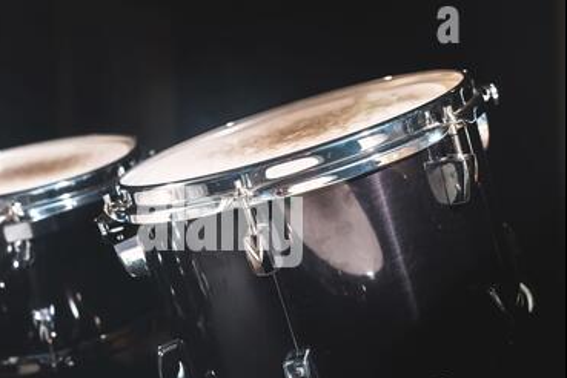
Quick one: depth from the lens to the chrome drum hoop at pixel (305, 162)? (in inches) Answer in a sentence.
I'd say 45.5 inches.

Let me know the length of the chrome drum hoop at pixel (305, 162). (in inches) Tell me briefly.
Estimated 13.3 inches.

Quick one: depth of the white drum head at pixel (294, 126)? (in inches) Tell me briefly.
Roughly 52.3 inches from the viewpoint.

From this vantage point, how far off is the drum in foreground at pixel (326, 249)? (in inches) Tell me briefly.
46.1 inches or so.

